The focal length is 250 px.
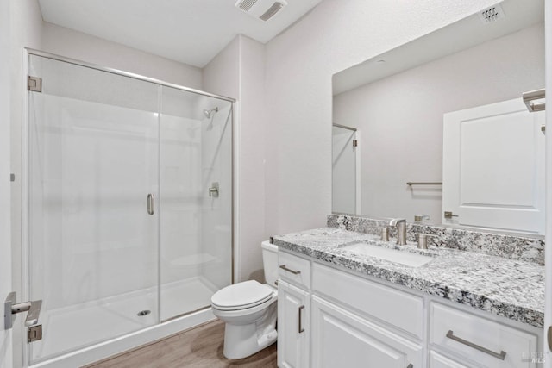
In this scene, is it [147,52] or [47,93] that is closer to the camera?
[47,93]

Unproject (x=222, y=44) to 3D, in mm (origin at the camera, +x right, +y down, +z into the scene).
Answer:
(-546, -1414, 2537)

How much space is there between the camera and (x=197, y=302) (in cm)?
231

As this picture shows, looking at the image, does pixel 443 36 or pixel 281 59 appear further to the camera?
pixel 281 59

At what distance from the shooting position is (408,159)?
1488mm

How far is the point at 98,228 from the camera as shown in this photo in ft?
7.64

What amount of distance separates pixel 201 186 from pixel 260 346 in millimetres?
1519

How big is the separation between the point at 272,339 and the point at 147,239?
1526 millimetres

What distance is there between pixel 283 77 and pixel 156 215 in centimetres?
172

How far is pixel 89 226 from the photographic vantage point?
227 cm

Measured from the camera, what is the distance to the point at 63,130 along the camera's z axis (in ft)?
6.72

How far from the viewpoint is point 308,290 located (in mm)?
1288

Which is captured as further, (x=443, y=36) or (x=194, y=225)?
(x=194, y=225)

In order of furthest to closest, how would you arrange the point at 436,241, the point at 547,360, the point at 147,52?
1. the point at 147,52
2. the point at 436,241
3. the point at 547,360

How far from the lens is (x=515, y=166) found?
1.09 m

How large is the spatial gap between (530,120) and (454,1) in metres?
0.70

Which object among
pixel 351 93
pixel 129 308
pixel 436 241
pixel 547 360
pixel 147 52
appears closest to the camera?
pixel 547 360

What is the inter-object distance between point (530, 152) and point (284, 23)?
1959 mm

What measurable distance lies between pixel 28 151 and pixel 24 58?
569 millimetres

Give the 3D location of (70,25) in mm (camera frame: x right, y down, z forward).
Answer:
(-1826, -1409, 2225)

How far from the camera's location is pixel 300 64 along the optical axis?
2.10 metres

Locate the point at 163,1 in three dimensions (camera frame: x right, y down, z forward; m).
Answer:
(-0.87, -1.41, 1.93)

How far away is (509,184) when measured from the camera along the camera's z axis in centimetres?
111
